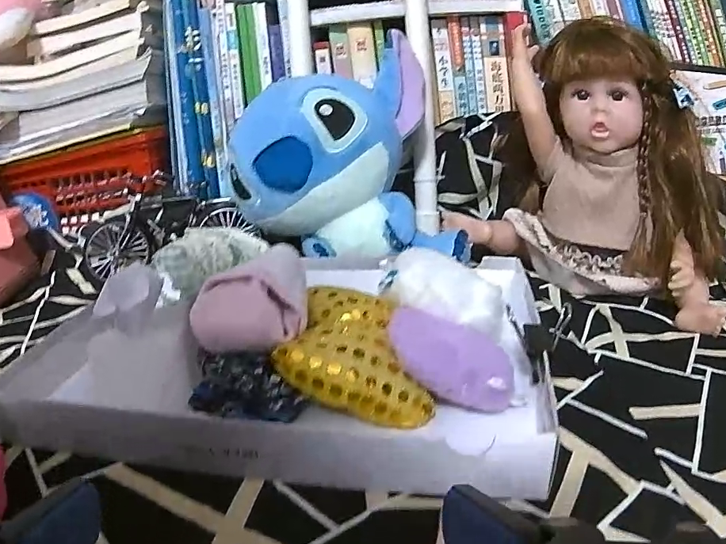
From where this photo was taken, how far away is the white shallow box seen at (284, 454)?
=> 10.2 inches or so.
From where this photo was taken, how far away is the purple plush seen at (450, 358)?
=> 10.5 inches or so.
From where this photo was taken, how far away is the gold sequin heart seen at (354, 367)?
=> 10.7 inches or so.
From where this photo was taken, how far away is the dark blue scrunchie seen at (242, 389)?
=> 11.8 inches or so.
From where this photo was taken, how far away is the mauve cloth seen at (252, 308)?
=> 11.4 inches or so.
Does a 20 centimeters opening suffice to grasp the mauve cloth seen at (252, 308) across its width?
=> Yes
